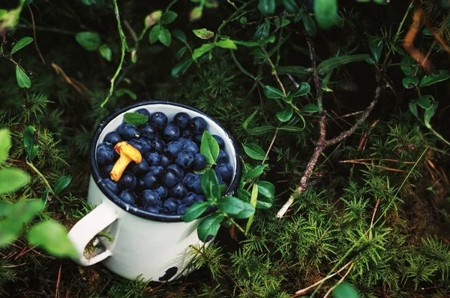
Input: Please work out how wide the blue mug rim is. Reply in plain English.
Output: From the image, the width of the blue mug rim is estimated at 0.083 m.
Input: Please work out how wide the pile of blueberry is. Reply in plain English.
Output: From the image, the width of the pile of blueberry is estimated at 0.078 m.
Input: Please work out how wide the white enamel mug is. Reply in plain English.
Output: From the image, the width of the white enamel mug is estimated at 0.070 m.
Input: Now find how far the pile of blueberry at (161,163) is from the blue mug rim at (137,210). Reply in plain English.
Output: In the real scene, the blue mug rim at (137,210) and the pile of blueberry at (161,163) are separated by 0.048 m, point to point.
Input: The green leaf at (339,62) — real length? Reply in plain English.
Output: The longest visible dimension of the green leaf at (339,62) is 0.035 m.
